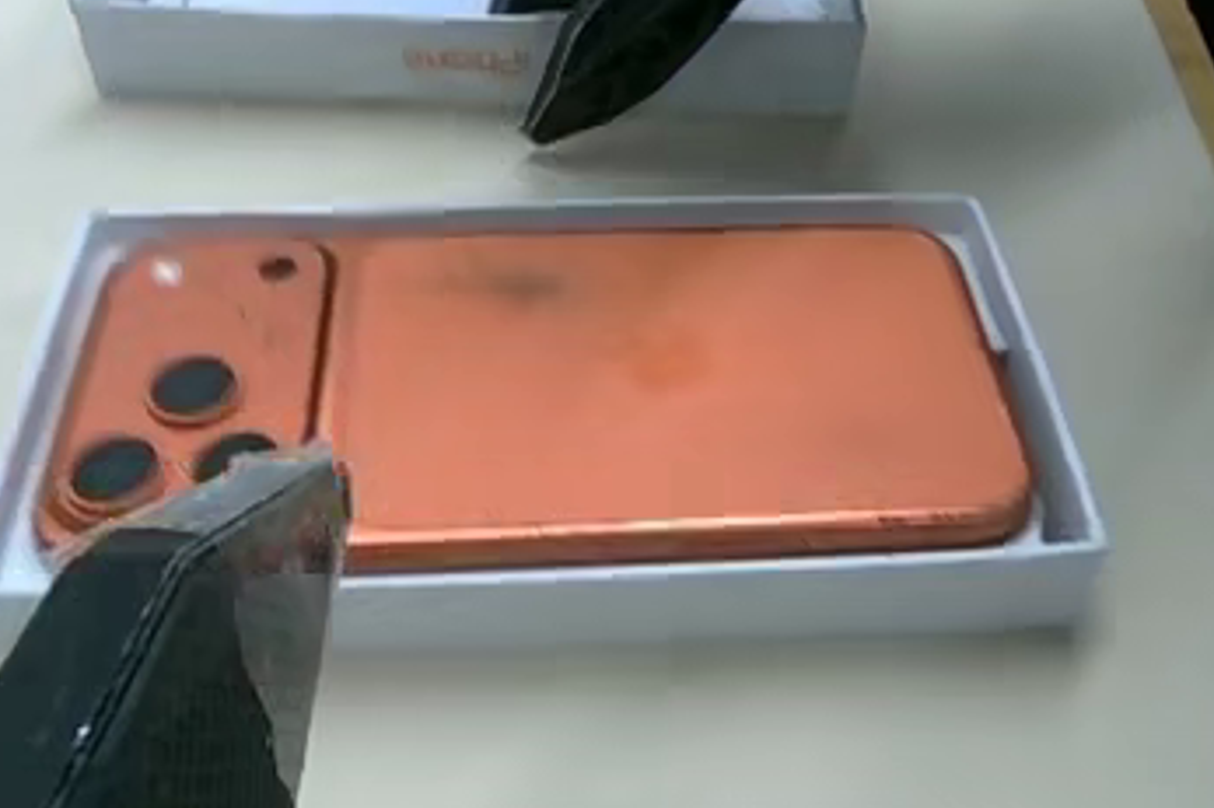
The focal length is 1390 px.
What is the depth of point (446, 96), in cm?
30.5
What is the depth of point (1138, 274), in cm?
27.9
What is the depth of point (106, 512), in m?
0.212
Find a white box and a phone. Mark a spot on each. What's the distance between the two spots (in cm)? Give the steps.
White box: at (1023, 582), depth ≈ 21.3 cm
Phone: at (764, 390), depth ≈ 23.4 cm
Offset in the image plane ≈ 4.9 cm
Depth offset = 23.4 - 21.3 = 2.1 cm
Straight-line distance = sqrt(offset in the image plane^2 + depth offset^2) = sqrt(4.9^2 + 2.1^2) = 5.3 cm
